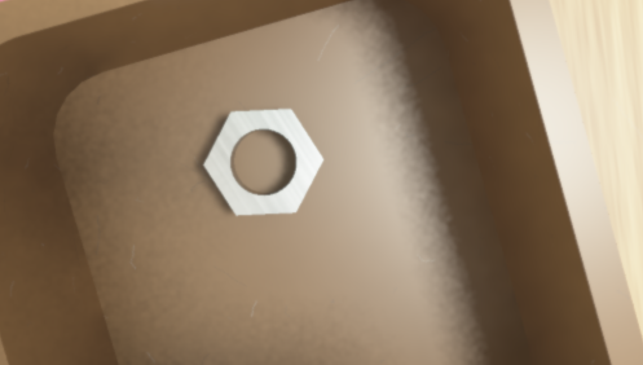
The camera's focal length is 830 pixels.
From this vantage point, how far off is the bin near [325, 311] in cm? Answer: about 22.1 cm
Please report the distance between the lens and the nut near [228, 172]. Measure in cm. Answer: about 20.6 cm
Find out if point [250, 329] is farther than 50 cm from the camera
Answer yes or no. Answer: no
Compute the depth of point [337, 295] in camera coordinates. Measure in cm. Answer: about 22.1 cm
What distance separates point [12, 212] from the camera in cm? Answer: about 17.5 cm
